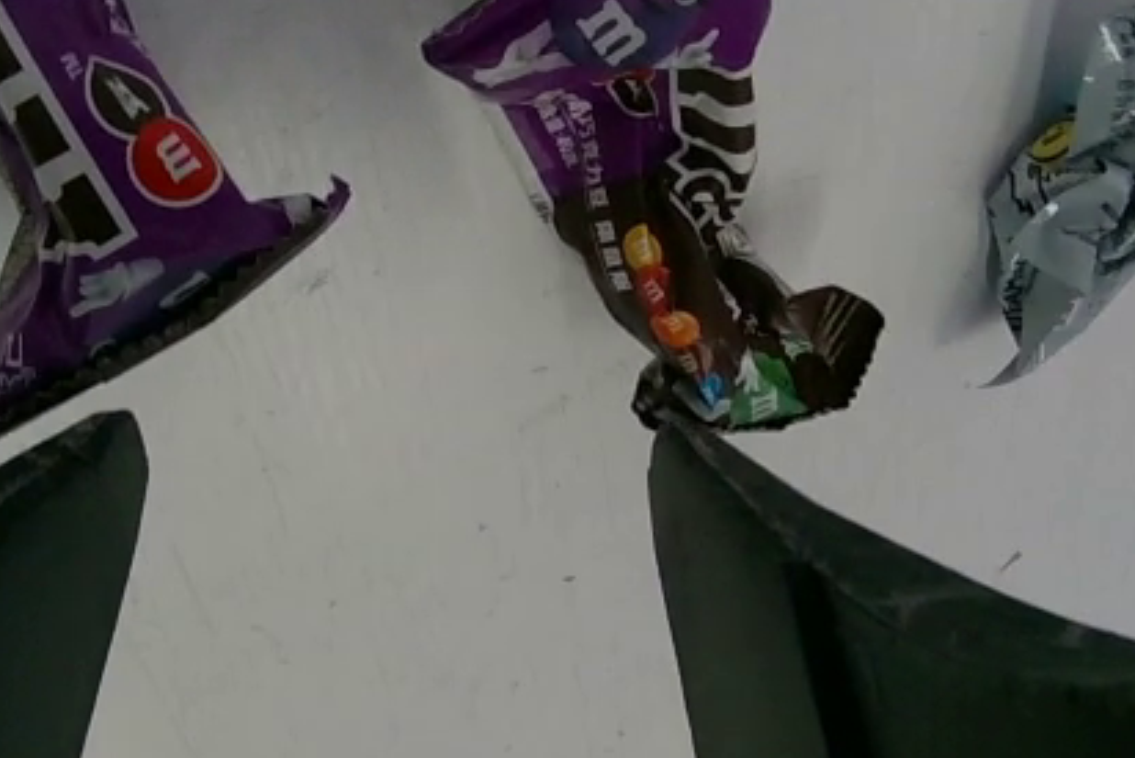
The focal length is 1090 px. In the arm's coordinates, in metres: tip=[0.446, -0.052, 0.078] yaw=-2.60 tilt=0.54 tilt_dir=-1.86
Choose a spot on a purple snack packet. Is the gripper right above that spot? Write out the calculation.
Purple snack packet: pixel (610, 53)
Going straight down, the gripper lands at: (272, 258)
Offset right in the picture ≈ 0.045 m
Offset up in the picture ≈ 0.042 m
Picture right, in the arm's axes = (cos(yaw), sin(yaw)) = (cos(-2.60), sin(-2.60)) = (-0.857, -0.516)
Picture up, in the arm's axes = (-sin(yaw), cos(yaw)) = (0.516, -0.857)
Move = offset right × picture right + offset up × picture up = 0.045 × (-0.857, -0.516) + 0.042 × (0.516, -0.857) = (-0.017, -0.059) m
Target = tip + move = (0.446, -0.052) + (-0.017, -0.059) = (0.429, -0.111) m
Distance to move = √((-0.017)² + (-0.059)²) = 0.061 m
Lined up (within 0.02 m)? 0.061 ≥ 0.02, so no
